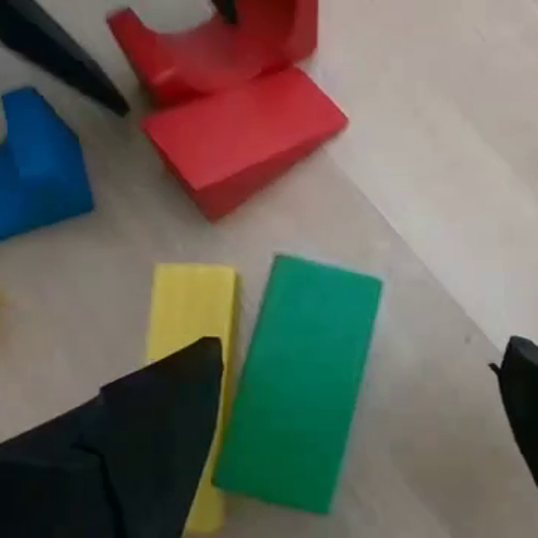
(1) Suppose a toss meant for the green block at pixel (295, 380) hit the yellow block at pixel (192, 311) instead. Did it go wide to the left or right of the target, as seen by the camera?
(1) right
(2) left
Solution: (2)
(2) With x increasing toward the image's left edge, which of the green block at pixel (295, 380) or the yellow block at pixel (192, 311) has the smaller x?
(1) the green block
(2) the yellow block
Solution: (1)
